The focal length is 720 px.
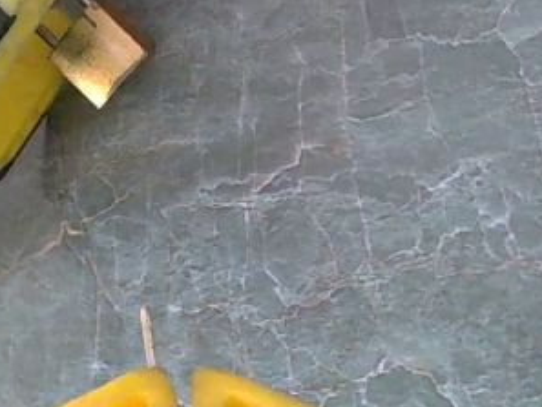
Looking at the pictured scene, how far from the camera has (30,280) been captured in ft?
0.86

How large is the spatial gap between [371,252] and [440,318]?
23mm

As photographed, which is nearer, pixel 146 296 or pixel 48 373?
pixel 146 296

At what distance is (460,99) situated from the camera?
0.17m

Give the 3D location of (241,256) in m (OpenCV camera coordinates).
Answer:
(-0.008, 0.014, 0.200)

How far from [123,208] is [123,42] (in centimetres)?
5.7

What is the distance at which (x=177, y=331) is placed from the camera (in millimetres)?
210

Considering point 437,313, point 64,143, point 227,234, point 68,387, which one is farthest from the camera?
point 64,143

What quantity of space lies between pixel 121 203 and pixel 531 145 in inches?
5.25

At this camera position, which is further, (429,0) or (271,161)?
(271,161)

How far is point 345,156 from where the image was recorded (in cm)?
18.5

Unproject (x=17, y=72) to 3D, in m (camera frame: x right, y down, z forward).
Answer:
(-0.091, -0.047, 0.246)

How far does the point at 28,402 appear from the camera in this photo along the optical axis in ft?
0.82

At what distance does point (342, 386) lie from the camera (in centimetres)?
17.4

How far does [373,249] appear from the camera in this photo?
0.574ft

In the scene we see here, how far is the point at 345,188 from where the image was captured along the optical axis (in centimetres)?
18.3

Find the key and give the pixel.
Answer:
[146,336]

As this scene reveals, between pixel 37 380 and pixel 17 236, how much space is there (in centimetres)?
5.8
